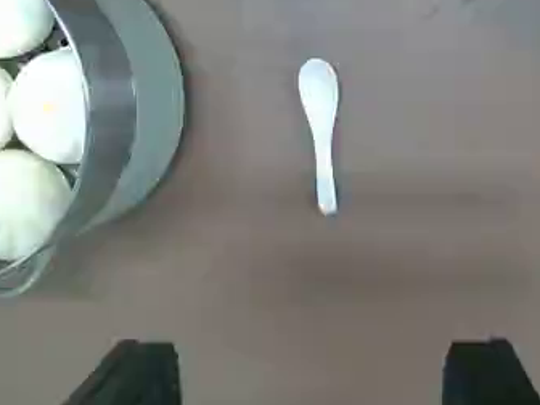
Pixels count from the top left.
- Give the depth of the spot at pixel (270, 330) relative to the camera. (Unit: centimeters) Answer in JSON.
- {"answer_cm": 64.1}
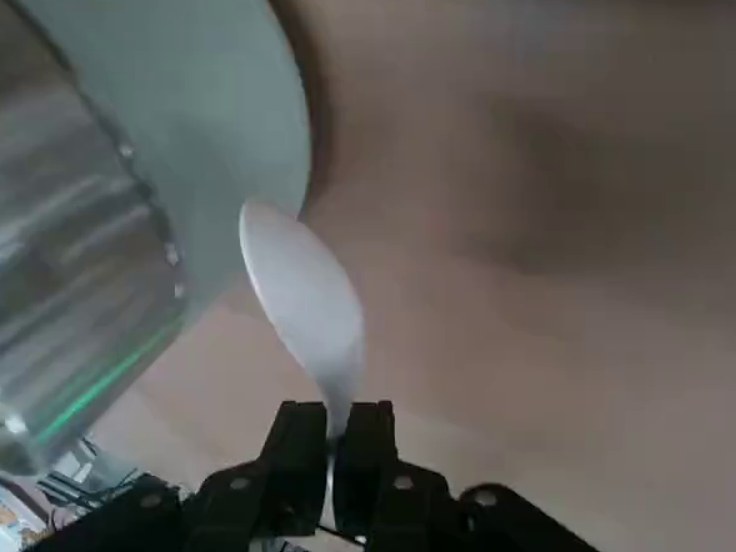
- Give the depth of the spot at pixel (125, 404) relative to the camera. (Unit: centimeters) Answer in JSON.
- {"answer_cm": 72.9}
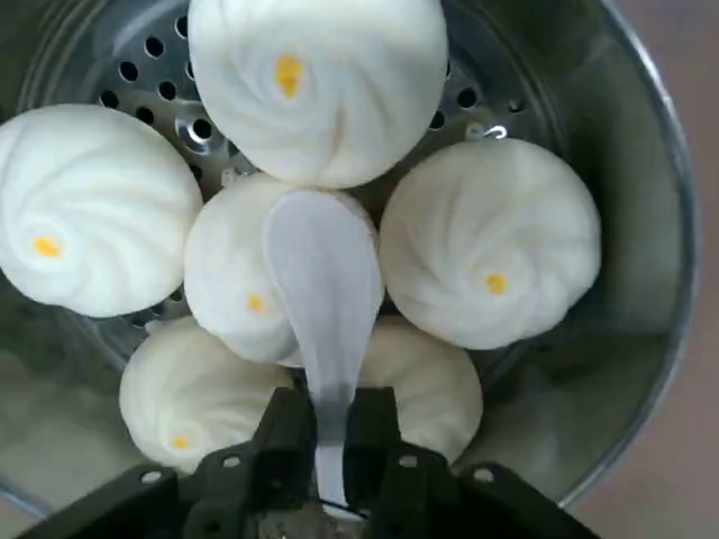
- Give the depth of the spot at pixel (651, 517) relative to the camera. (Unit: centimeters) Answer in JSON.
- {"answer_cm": 32.1}
